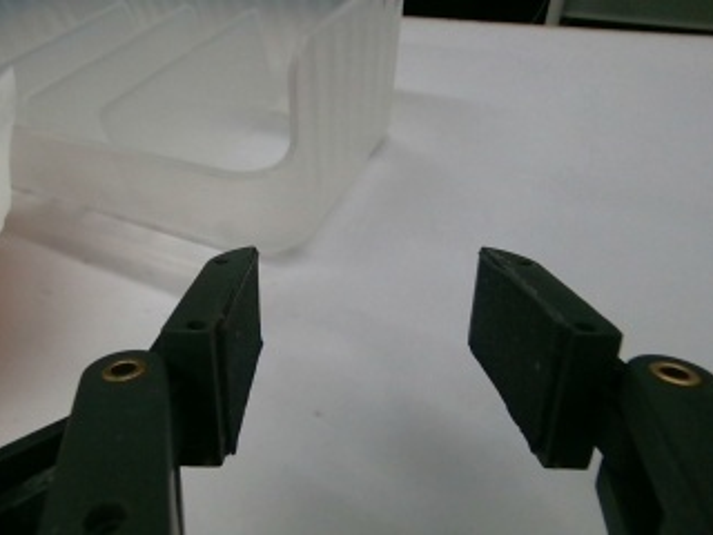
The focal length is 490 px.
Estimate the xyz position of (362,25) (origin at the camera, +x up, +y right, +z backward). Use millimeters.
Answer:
(96, 2, -193)

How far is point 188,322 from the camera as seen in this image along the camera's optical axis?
0.073 m

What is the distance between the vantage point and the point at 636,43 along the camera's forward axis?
342mm

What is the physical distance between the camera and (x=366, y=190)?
244mm

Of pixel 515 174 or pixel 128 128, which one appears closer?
pixel 128 128

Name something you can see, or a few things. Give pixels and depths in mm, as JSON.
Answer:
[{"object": "bin", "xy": [188, 123], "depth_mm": 241}]

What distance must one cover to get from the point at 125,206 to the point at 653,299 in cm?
22.8

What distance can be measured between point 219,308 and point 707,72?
351 mm

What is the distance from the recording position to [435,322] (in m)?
0.188

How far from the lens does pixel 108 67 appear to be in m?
0.238

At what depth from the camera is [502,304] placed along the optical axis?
0.092 meters

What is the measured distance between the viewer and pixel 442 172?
9.87 inches

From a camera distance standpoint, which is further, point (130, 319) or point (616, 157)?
point (616, 157)

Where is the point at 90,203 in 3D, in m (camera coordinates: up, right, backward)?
(0.032, -0.134, -0.235)

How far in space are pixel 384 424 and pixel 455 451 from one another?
0.023m

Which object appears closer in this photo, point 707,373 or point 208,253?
point 707,373

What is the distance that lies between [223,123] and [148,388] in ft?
0.750

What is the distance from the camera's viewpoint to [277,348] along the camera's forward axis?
182mm
